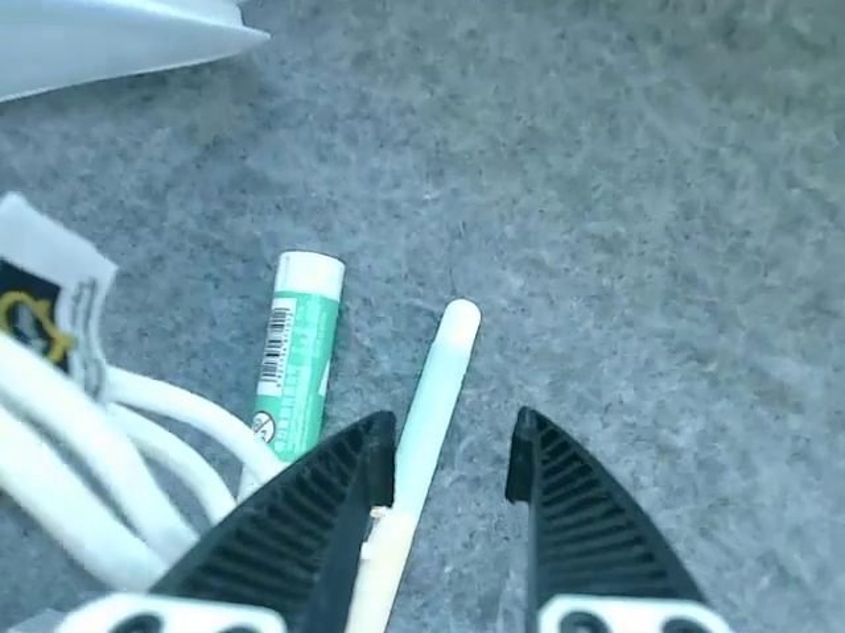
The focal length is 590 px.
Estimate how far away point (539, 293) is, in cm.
18.6
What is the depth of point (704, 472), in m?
0.172
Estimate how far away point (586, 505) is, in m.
0.099
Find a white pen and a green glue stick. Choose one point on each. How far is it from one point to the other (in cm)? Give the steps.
White pen: pixel (442, 363), depth: about 17.2 cm
Green glue stick: pixel (301, 348), depth: about 16.8 cm
Difference in the image plane: about 4.0 cm
Depth difference = 17.2 - 16.8 = 0.4 cm
Straight-line distance = sqrt(difference in the image plane^2 + depth difference^2) = sqrt(4.0^2 + 0.4^2) = 4.0 cm
